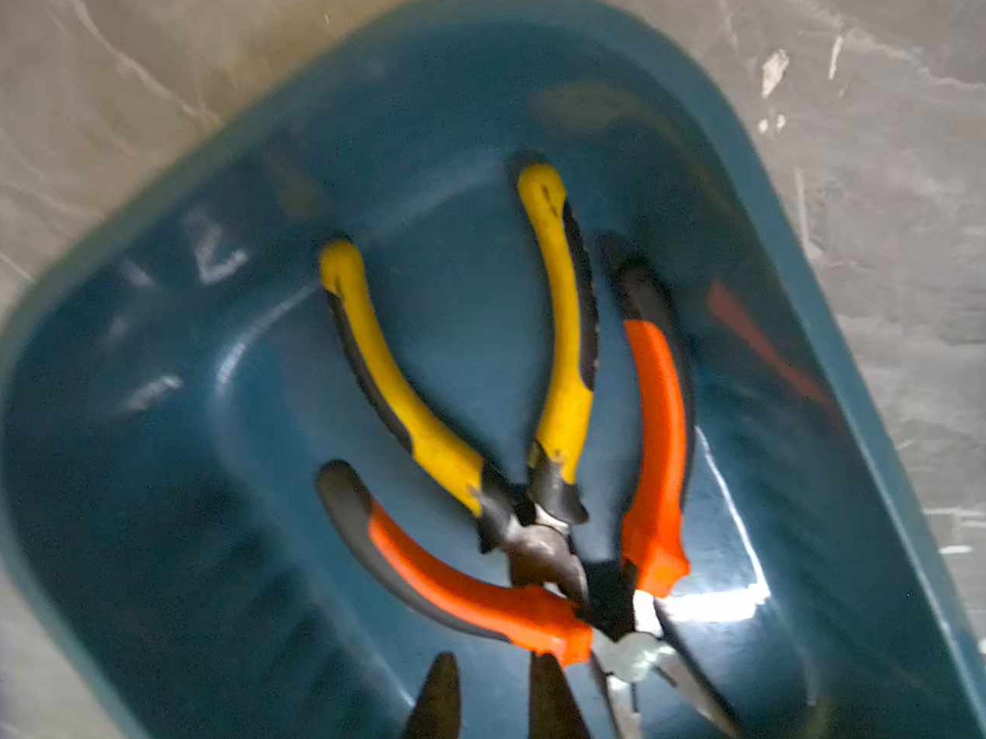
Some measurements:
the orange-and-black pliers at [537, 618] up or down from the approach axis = down
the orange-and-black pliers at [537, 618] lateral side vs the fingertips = right
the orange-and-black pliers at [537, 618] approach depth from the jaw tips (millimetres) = 40
